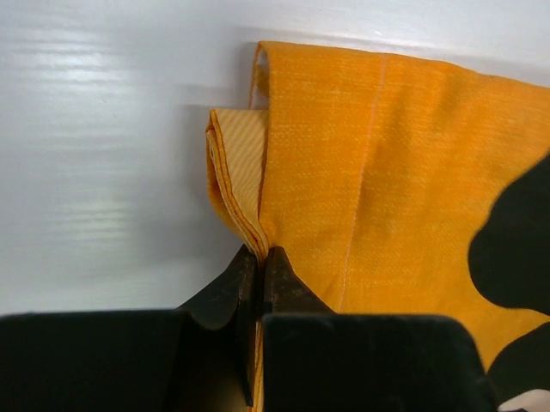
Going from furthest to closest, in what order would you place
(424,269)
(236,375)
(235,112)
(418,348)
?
(424,269), (235,112), (236,375), (418,348)

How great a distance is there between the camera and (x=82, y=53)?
11.4cm

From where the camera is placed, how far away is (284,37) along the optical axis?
0.128 m

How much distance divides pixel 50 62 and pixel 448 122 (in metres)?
0.151

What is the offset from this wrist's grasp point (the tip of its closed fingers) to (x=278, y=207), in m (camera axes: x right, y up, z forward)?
(0.006, 0.018, -0.017)

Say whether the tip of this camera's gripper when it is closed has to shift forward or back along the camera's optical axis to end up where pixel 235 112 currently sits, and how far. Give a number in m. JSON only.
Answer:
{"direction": "back", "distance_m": 0.030}

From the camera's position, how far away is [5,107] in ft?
0.375

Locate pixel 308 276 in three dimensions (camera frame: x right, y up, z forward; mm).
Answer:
(13, -29, 148)

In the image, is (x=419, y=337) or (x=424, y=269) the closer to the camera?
(x=419, y=337)

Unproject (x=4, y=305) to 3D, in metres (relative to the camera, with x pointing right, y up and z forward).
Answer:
(-0.115, -0.040, 0.140)

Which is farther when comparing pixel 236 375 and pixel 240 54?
pixel 240 54

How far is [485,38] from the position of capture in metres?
0.153

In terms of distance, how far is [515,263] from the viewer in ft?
0.629

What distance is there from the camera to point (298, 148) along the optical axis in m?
0.128

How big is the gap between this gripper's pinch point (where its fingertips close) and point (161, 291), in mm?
54

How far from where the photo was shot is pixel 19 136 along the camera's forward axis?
0.389ft

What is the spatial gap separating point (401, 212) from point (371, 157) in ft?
0.097

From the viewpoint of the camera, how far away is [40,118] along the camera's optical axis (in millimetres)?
118

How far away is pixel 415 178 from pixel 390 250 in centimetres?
3.5

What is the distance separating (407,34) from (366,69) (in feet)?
0.119

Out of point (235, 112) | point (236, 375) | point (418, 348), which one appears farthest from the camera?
point (235, 112)

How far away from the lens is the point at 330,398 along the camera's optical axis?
0.029 meters

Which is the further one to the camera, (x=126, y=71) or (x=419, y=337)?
(x=126, y=71)

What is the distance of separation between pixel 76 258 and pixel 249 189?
81mm

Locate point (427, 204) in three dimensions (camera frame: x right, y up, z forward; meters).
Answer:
(0.068, 0.003, 0.151)

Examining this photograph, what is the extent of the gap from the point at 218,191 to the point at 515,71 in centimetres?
15.5

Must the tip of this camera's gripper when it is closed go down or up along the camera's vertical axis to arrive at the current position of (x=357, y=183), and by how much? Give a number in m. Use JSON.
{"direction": "up", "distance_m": 0.028}
